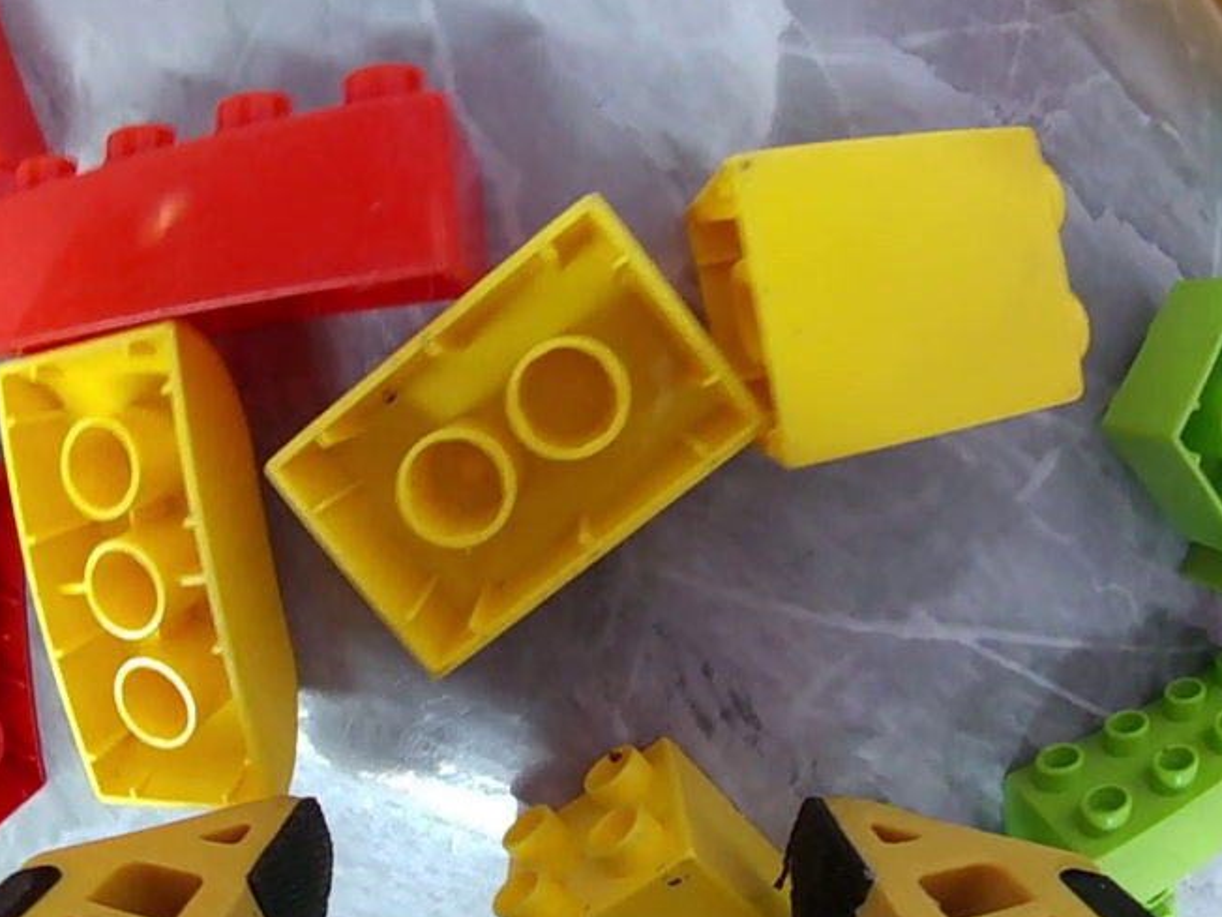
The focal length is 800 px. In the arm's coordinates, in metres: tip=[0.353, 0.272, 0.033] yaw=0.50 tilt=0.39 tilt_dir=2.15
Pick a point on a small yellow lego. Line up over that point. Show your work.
Small yellow lego: at (632, 882)
Going straight down, the gripper lands at: (572, 813)
Error right in the image: about 0.008 m
Error up in the image: about -0.003 m
Image right, in the arm's axes = (cos(yaw), sin(yaw)) = (cos(0.50), sin(0.50)) = (0.878, 0.479)
Image up, in the arm's axes = (-sin(yaw), cos(yaw)) = (-0.479, 0.878)
Move = error right * image right + error up * image up = 0.008 * (0.878, 0.479) + (-0.003) * (-0.479, 0.878) = (0.008, 0.001) m
Goal = tip + move = (0.353, 0.272) + (0.008, 0.001) = (0.361, 0.273) m
Length of the move = sqrt(0.008^2 + 0.001^2) = 0.008 m
Already lined up (within 0.02 m)? 0.008 < 0.02, so yes
